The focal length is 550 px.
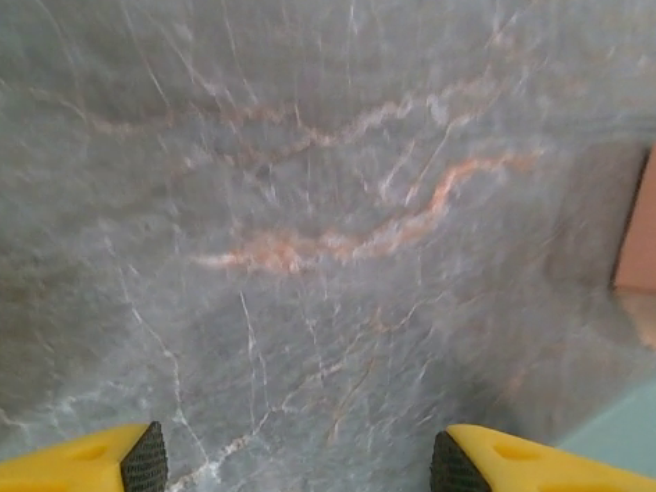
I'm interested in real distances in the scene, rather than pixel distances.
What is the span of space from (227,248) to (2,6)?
0.065 m

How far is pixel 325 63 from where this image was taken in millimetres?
144

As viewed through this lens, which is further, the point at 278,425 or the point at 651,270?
the point at 651,270

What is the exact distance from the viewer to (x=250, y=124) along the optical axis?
0.129 metres

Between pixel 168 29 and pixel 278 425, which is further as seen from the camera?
pixel 278 425

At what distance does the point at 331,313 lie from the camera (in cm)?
15.8

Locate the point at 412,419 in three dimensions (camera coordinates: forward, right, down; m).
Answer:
(0.196, 0.030, 0.062)

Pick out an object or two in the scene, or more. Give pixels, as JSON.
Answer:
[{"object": "box", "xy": [646, 435]}]

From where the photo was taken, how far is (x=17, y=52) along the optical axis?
9.0 cm

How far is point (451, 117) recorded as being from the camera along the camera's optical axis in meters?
0.190

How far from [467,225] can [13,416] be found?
6.36 inches

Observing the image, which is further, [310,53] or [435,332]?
[435,332]

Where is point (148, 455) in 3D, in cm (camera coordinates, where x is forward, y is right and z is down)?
(8.4, -2.8, 3.3)

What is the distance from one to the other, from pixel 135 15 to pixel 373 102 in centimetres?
7.5

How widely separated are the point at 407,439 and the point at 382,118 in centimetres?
11.2

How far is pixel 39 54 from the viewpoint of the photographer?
0.305 ft

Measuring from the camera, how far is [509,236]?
23.4cm

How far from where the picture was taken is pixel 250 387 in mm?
139
